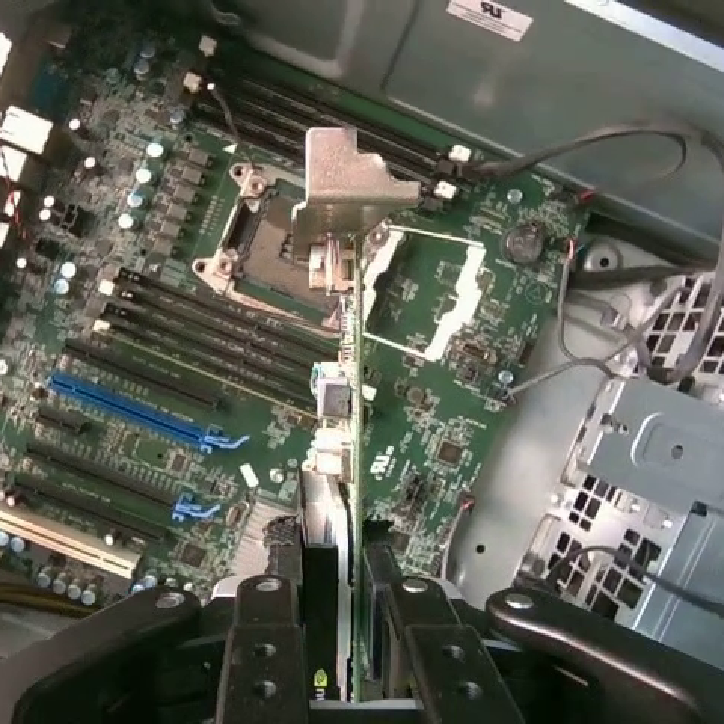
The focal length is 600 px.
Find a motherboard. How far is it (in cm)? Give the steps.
Location: (154, 395)
Opposite edges: (12, 278), (498, 428)
Span in the image = √((498 − 12)² + (428 − 278)²) = 509 px
Actual span ≈ 28.5 cm
Depth = focal length × actual span ÷ span in the image = 600 × 28.5 ÷ 509 = 33.6 cm
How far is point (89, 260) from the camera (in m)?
0.326
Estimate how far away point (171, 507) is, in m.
0.335
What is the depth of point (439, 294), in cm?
33.3
